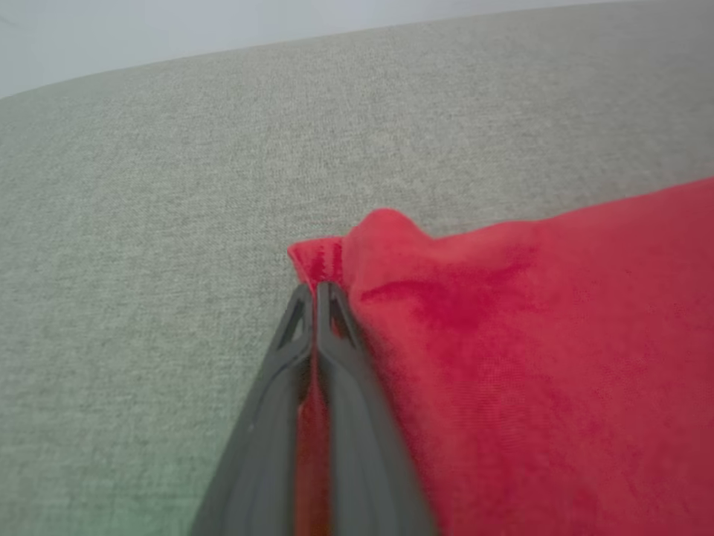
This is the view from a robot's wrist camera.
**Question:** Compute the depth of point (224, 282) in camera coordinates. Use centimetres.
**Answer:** It's roughly 11.1cm from the lens.

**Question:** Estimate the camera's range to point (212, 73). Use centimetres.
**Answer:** Approximately 20.3cm.

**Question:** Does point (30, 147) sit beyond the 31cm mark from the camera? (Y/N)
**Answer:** N.

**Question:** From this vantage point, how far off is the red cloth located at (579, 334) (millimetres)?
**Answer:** Close to 100mm.

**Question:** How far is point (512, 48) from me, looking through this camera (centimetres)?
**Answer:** About 19.7cm.

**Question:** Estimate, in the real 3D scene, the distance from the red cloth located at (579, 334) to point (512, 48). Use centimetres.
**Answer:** About 16.3cm.

